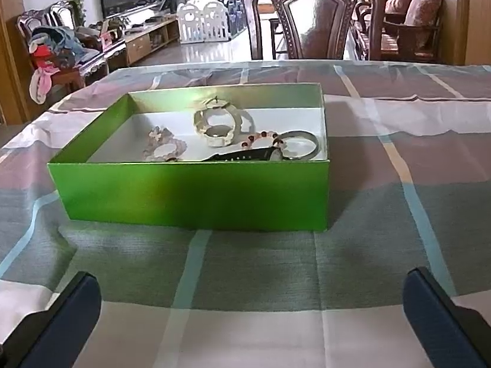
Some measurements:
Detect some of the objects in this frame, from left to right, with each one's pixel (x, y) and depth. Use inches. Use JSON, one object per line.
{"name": "silver bangle", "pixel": [159, 137], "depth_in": 19.8}
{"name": "silver bangle", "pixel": [217, 135], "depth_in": 19.0}
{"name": "black watch", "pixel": [273, 153], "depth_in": 16.1}
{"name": "green box", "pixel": [287, 195], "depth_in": 12.1}

